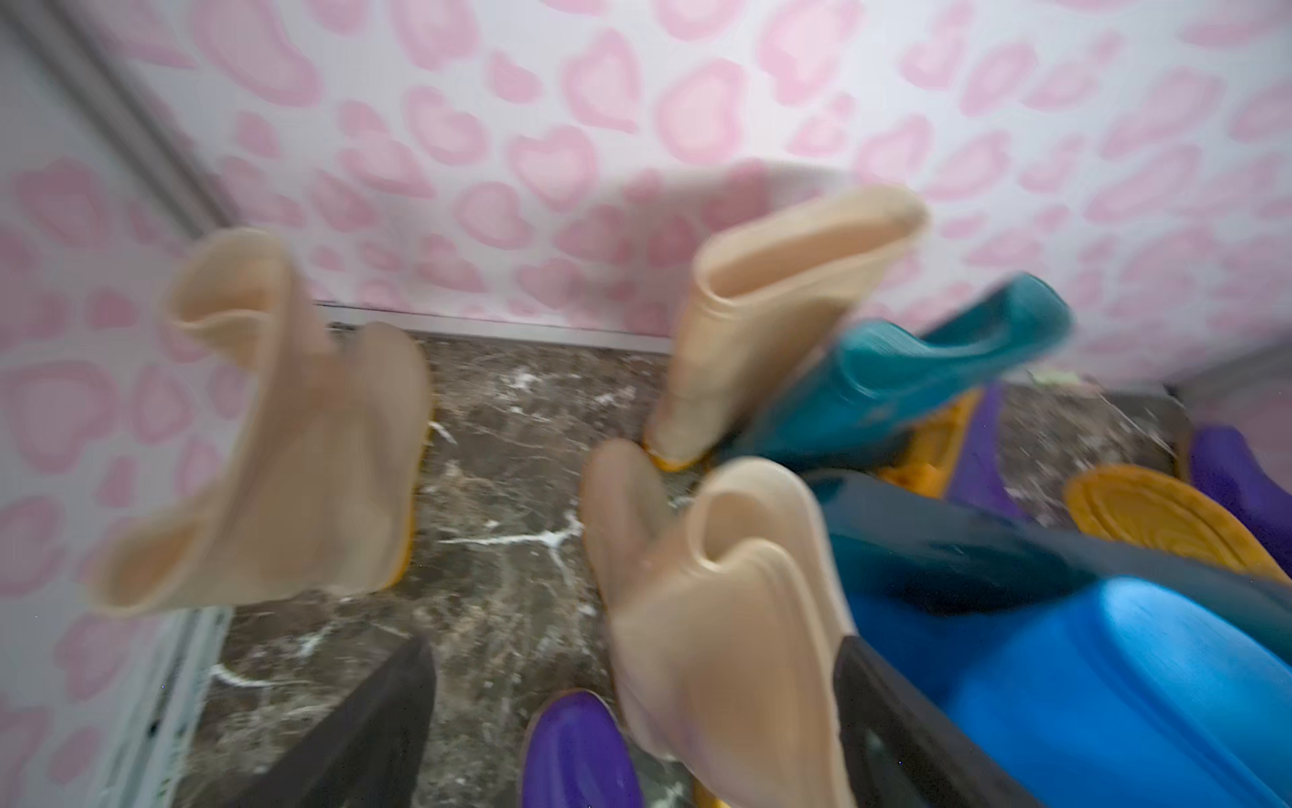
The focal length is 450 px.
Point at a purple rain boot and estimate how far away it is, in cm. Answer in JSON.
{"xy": [576, 764], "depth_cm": 32.1}
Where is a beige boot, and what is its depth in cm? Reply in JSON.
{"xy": [751, 304], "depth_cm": 23.3}
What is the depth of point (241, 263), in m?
0.192
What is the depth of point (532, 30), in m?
0.287
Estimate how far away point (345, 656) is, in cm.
36.7
